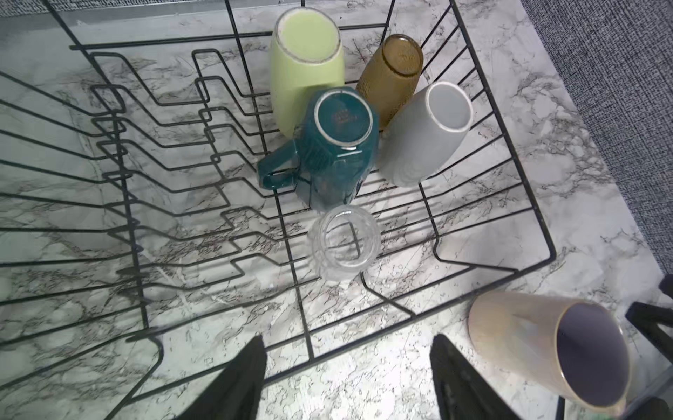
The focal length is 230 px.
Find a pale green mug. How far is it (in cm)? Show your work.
Location: (305, 62)
Opposite edges: (269, 73), (344, 71)
Size in the image = √((344 − 269)² + (73 − 71)²) = 75 px
Actual size ≈ 7.0 cm
Depth = focal length × actual size / size in the image = 230 × 7.0 / 75 = 21.5 cm
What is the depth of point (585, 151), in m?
0.43
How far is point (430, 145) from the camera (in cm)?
22.9
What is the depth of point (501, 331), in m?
0.26
